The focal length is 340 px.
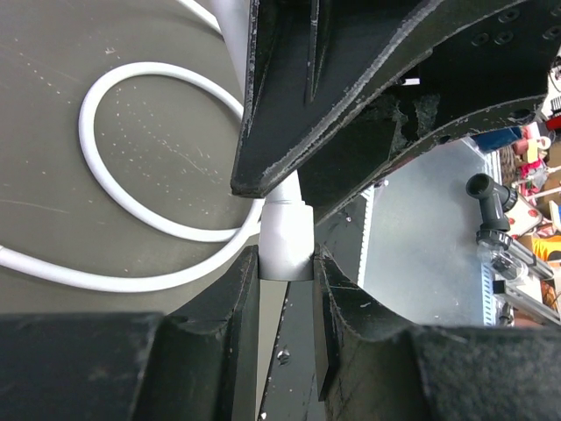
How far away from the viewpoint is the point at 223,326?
0.067 m

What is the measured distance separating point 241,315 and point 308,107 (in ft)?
0.187

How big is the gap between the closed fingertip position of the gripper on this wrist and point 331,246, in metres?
0.368

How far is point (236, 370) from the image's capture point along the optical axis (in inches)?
2.94

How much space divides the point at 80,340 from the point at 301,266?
0.314ft

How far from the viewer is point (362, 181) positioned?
0.148 m

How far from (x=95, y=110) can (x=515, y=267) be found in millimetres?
832

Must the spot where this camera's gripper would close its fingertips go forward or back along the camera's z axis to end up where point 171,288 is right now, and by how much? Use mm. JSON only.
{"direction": "forward", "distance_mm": 217}

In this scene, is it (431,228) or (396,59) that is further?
(431,228)

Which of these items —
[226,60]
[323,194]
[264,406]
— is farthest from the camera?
[226,60]

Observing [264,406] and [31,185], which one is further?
[264,406]

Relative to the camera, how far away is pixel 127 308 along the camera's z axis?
0.337 meters

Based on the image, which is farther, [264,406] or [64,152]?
[264,406]

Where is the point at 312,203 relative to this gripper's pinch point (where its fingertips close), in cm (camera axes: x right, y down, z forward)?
(1.1, -2.3, 0.1)

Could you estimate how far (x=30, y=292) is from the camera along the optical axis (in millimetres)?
297

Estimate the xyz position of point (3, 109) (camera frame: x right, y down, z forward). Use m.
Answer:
(-0.269, -0.097, 0.324)

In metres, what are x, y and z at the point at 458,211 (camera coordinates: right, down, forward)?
(0.379, 0.002, 0.746)

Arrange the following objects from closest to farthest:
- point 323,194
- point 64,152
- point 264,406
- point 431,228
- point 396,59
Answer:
point 396,59, point 323,194, point 64,152, point 264,406, point 431,228

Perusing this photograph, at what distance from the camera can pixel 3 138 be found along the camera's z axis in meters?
0.317

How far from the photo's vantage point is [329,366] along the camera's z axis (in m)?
0.078

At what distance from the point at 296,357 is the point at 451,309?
0.365 m

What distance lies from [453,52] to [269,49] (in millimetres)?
78

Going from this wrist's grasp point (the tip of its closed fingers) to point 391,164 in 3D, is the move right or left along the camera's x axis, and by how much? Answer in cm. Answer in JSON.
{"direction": "right", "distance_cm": 4.6}

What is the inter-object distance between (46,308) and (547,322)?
365mm

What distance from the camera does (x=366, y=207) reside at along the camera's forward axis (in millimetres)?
576

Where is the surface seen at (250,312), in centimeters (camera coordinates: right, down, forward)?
(-1.0, 2.9, 9.9)

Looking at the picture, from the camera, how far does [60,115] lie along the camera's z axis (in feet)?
1.150
